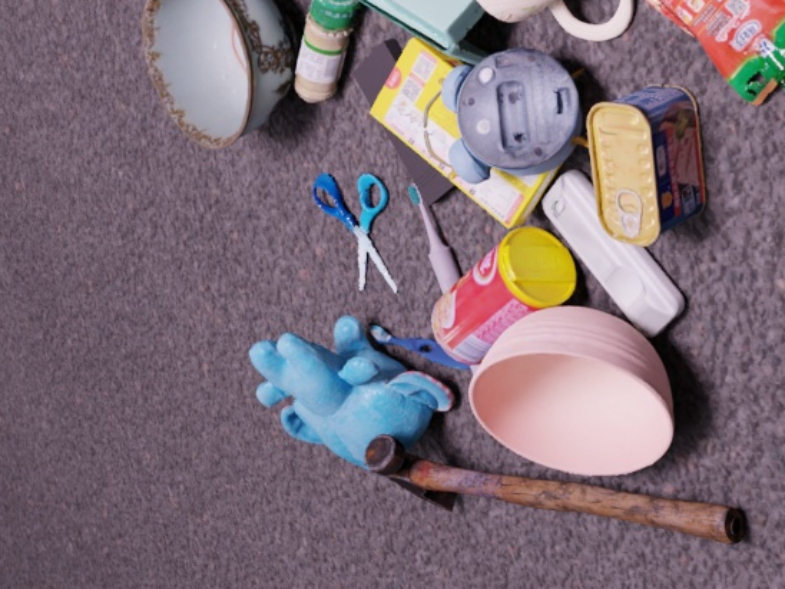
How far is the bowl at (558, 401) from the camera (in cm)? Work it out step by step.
Endpoints: (469, 390), (671, 390)
True size ≈ 15.0 cm
Size in pixels = 671 − 469 = 202 px
Focal length ≈ 1310 px
Depth = focal length × true size / size in pixels = 1310 × 15.0 / 202 = 97.3 cm
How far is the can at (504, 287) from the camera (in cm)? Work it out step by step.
Endpoints: (435, 339), (567, 248)
True size ≈ 12.6 cm
Size in pixels = √((567 − 435)² + (339 − 248)²) = 160 px
Depth = focal length × true size / size in pixels = 1310 × 12.6 / 160 = 103.2 cm
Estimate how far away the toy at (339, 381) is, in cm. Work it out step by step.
Endpoints: (269, 341), (413, 446)
True size ≈ 15.9 cm
Size in pixels = √((413 − 269)² + (446 − 341)²) = 178 px
Depth = focal length × true size / size in pixels = 1310 × 15.9 / 178 = 117.0 cm
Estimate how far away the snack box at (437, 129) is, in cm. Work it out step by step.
Endpoints: (392, 66), (532, 211)
True size ≈ 15.5 cm
Size in pixels = √((532 − 392)² + (211 − 66)²) = 202 px
Depth = focal length × true size / size in pixels = 1310 × 15.5 / 202 = 100.5 cm
